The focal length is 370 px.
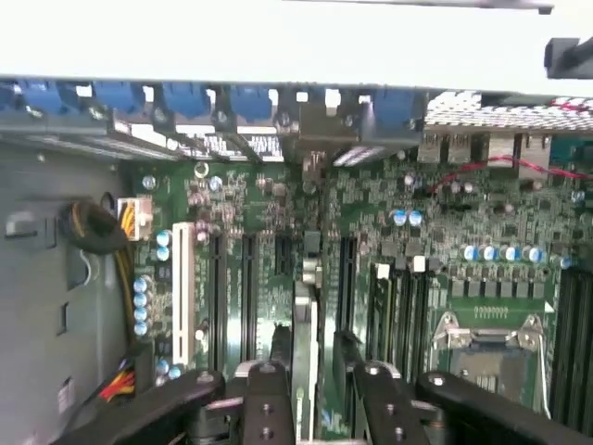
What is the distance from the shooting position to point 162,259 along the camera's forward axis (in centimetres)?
22.5

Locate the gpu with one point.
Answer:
(302,325)

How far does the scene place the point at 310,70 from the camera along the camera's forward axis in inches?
2.98

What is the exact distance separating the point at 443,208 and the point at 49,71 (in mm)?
209

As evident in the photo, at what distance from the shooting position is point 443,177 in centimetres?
22.7

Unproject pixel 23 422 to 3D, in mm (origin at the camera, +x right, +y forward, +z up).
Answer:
(-113, 150, -81)

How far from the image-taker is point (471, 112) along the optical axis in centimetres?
15.9

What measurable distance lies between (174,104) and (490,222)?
20.4cm

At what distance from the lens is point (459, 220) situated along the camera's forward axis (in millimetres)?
230

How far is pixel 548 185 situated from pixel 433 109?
0.13 metres

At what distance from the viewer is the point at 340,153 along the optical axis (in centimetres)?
16.0

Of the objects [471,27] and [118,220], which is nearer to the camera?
[471,27]

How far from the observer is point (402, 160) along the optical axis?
22.6 cm

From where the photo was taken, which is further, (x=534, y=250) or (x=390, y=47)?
(x=534, y=250)

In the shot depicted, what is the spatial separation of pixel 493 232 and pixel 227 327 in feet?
0.59

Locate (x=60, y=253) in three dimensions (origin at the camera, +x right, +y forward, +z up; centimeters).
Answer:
(-11.1, 17.1, -1.3)

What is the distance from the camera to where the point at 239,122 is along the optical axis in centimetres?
11.9

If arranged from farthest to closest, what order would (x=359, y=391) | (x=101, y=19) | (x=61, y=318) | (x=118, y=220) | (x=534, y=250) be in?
(x=534, y=250) → (x=118, y=220) → (x=61, y=318) → (x=359, y=391) → (x=101, y=19)
